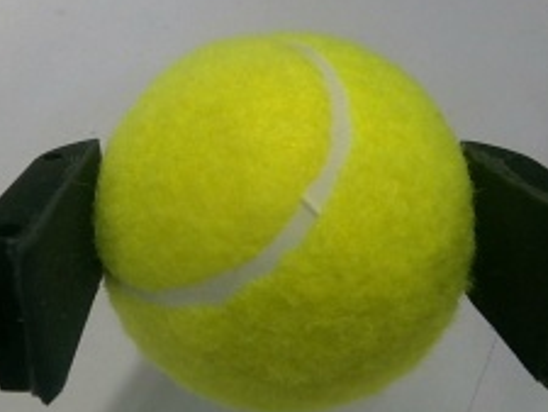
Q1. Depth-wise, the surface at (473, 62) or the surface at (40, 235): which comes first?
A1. The surface at (40, 235).

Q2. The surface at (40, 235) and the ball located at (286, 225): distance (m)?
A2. Approximately 0.036 m.

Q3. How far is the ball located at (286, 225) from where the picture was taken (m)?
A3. Approximately 0.078 m.

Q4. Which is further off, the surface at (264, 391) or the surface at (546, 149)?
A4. The surface at (546, 149).

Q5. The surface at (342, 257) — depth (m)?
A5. Approximately 0.079 m.

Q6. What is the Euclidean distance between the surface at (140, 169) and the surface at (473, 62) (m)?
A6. Approximately 0.221 m.

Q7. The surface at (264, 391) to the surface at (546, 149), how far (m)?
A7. Approximately 0.209 m.

